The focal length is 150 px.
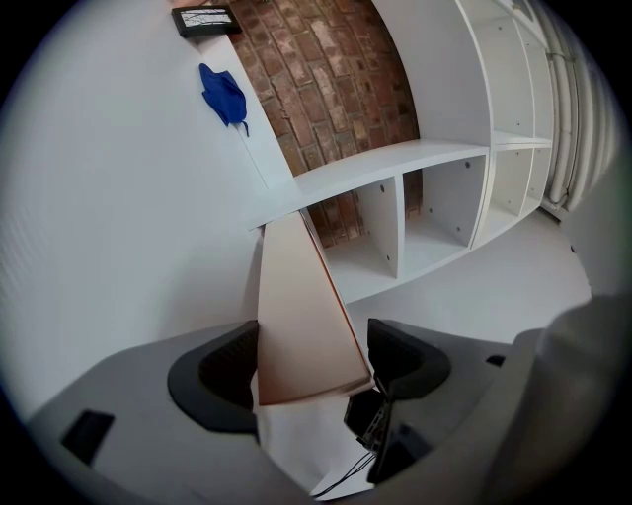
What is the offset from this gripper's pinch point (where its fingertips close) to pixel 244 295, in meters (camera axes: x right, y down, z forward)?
(-0.095, 0.003, 0.061)

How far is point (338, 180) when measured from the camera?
206 millimetres

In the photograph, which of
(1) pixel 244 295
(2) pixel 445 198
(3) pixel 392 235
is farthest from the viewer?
(2) pixel 445 198

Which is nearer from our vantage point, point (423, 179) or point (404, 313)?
point (423, 179)

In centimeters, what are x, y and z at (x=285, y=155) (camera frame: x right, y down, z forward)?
(-8.8, -29.0, 40.7)

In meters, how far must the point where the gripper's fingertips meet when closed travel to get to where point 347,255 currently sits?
0.36

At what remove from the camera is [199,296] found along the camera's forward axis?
0.11m

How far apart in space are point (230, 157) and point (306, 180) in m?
0.16

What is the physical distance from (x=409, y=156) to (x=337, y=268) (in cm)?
32.9

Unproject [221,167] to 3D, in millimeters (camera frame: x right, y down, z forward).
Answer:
(-149, -133, 199)

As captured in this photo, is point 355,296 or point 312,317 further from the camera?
point 355,296

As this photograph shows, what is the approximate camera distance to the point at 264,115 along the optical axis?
0.28 m

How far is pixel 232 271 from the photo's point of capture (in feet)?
0.54

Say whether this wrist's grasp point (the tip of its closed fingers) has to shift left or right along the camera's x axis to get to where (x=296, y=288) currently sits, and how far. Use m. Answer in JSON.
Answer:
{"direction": "left", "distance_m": 0.020}

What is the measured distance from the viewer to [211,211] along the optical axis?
158 mm

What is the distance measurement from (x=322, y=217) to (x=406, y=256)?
0.32 m

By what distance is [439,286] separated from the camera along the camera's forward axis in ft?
1.83

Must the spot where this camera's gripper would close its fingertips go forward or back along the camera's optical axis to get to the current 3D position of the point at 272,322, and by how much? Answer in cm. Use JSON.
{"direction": "back", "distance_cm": 2.5}

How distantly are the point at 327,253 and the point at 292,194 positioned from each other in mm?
297

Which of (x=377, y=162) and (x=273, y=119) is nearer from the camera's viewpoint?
(x=377, y=162)

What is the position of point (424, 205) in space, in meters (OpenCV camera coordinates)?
(0.386, -0.157, 0.448)

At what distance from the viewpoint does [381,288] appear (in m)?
0.35

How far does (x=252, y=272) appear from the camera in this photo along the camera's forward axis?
204mm

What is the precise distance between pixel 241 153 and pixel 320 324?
14.55 inches

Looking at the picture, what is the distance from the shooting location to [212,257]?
0.14 m

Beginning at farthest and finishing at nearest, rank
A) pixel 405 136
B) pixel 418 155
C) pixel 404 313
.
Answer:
pixel 404 313
pixel 405 136
pixel 418 155

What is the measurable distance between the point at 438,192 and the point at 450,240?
0.14 m
